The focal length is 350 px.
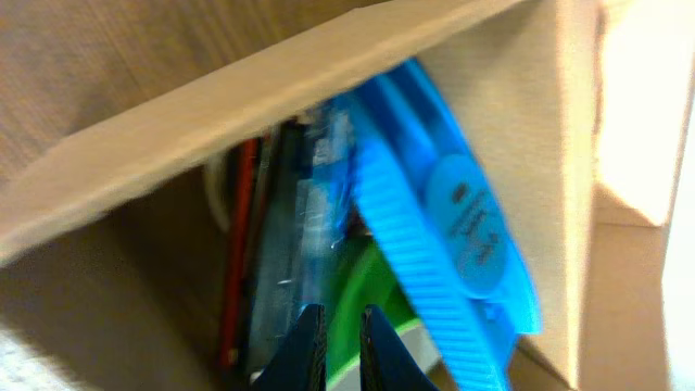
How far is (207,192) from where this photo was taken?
134mm

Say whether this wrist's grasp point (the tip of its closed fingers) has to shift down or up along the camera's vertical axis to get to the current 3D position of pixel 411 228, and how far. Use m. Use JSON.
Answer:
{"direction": "up", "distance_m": 0.023}

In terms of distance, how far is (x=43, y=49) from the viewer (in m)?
0.12

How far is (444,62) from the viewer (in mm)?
130

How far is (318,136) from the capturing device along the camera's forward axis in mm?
109

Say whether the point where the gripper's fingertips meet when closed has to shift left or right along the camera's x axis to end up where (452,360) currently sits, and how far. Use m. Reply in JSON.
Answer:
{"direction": "right", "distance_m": 0.040}

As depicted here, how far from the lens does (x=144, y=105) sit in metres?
0.13

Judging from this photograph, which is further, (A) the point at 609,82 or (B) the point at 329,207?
(A) the point at 609,82

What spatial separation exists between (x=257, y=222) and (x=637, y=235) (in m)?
0.25

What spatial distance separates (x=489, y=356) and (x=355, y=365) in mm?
49

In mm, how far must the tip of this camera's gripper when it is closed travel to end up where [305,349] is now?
28

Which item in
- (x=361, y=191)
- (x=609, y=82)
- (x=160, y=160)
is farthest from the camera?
(x=609, y=82)

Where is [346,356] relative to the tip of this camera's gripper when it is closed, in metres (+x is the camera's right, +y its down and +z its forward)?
(0.000, 0.027, 0.038)

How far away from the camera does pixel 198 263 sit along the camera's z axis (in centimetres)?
16.4

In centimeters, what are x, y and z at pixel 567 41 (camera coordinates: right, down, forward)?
(5.9, -4.2, 9.5)

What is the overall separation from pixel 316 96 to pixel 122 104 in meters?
0.11

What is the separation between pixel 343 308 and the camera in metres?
0.14

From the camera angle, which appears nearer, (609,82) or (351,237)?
(351,237)

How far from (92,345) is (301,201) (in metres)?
0.06

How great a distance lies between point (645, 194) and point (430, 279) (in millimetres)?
199

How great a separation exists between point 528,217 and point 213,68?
14.1 centimetres

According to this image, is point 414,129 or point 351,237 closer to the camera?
point 414,129

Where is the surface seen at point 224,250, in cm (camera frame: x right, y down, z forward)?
(-5.9, 2.6, 16.8)

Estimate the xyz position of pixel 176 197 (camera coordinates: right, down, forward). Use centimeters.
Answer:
(-7.4, 0.0, 15.1)

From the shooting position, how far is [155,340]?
0.10m

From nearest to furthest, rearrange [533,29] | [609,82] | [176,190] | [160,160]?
1. [160,160]
2. [533,29]
3. [176,190]
4. [609,82]

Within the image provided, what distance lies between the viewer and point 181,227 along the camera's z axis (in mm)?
156
